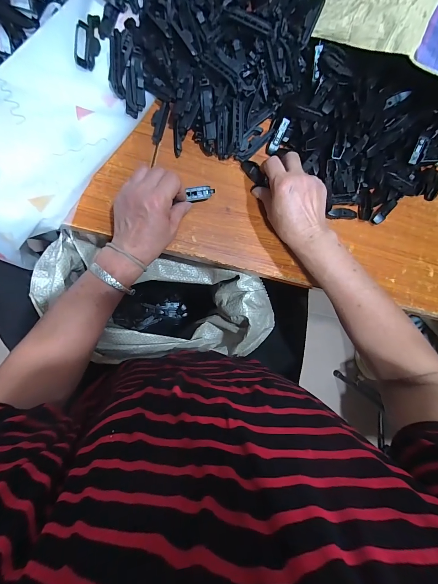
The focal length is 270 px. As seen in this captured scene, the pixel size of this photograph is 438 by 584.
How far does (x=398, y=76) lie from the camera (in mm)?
405

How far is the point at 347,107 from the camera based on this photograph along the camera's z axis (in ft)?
1.299

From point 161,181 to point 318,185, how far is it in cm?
20.0

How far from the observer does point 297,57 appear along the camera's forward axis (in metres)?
0.385

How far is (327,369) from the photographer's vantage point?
1055 millimetres

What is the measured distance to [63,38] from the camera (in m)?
0.362

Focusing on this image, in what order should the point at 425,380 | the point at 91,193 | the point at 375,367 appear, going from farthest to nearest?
the point at 91,193, the point at 375,367, the point at 425,380

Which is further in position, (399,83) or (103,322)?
(399,83)

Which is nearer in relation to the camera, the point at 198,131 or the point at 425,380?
the point at 425,380

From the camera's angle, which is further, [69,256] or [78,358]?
[69,256]

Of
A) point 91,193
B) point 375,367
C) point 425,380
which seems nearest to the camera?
point 425,380

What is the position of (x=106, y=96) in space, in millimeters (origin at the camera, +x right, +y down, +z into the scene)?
(-162, -281, 386)

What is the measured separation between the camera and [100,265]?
1.066 ft

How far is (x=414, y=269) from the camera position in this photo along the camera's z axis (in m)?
0.456

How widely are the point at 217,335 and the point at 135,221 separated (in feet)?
0.939

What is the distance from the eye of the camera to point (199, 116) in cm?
38.3

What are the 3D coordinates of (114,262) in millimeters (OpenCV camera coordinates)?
(-128, -36, 327)

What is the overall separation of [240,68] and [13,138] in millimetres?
313

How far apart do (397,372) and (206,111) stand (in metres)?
0.415

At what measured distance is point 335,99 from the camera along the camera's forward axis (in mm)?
400

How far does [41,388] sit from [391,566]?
32.1 centimetres

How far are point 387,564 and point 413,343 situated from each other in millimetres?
218

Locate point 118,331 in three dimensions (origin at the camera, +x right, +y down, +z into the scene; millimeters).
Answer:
(-170, 67, 456)
